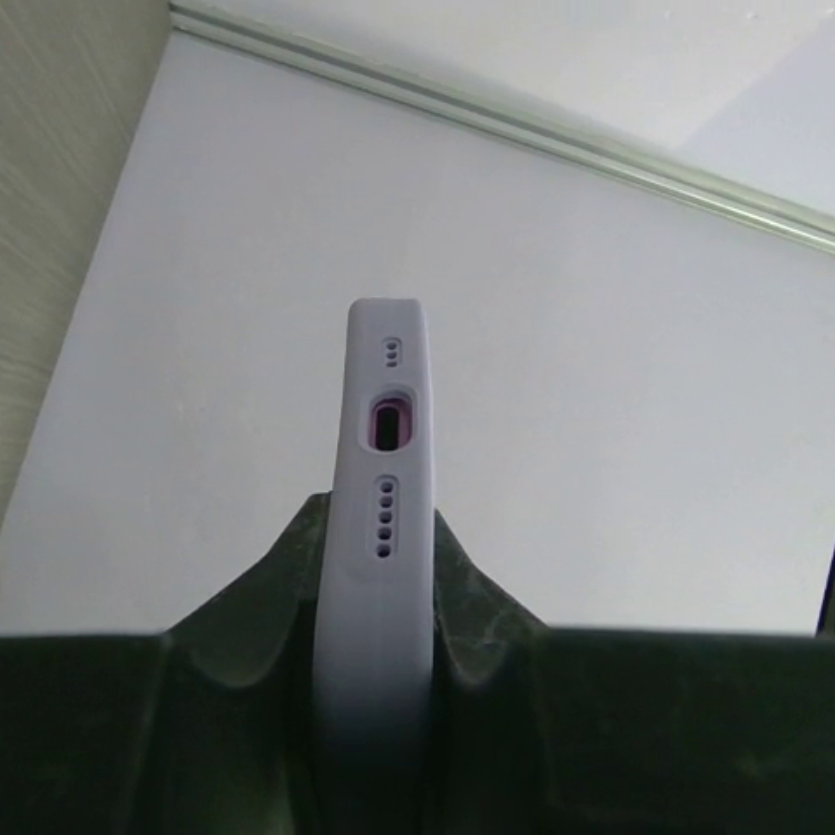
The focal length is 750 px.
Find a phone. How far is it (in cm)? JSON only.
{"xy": [376, 583], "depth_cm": 8.5}
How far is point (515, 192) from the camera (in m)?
0.878
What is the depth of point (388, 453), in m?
0.100
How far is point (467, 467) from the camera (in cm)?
85.3
